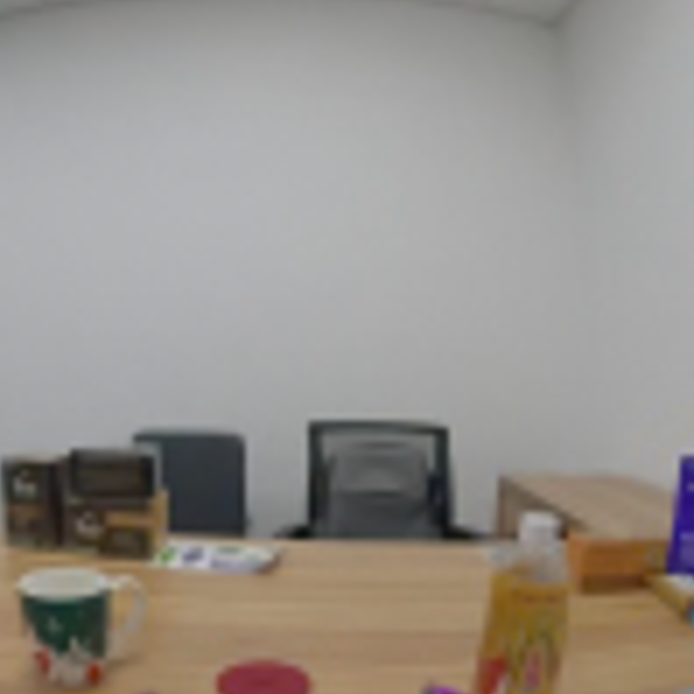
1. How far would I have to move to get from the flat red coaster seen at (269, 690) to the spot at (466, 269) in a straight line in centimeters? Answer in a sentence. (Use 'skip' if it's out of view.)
It comes to 177 cm.
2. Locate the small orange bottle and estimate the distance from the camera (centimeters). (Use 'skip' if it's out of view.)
(522, 620), 42 cm
